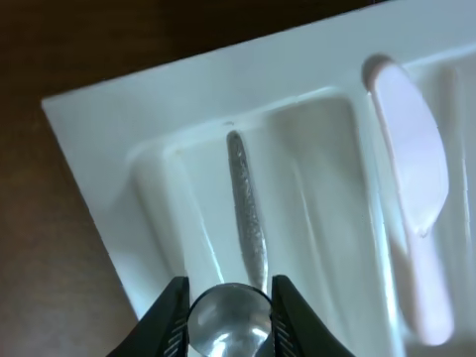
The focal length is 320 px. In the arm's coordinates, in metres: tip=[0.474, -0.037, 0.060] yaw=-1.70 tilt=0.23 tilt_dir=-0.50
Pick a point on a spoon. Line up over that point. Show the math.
Spoon: at (247, 228)
Spot straight below the gripper: (230, 293)
Gap right in the picture ≈ 0.013 m
Gap up in the picture ≈ -0.007 m (measured parallel to the ground, though from here the point appears above the landing spot)
Picture right, in the arm's axes = (cos(yaw), sin(yaw)) = (cos(-1.70), sin(-1.70)) = (-0.129, -0.992)
Picture up, in the arm's axes = (-sin(yaw), cos(yaw)) = (0.992, -0.129)
Move = gap right × picture right + gap up × picture up = 0.013 × (-0.129, -0.992) + (-0.007) × (0.992, -0.129) = (-0.009, -0.012) m
Target = tip + move = (0.474, -0.037) + (-0.009, -0.012) = (0.465, -0.049) m
Length of the move = √((-0.009)² + (-0.012)²) = 0.015 m
Lined up to begin with (within 0.02 m)? 0.015 < 0.02, so yes
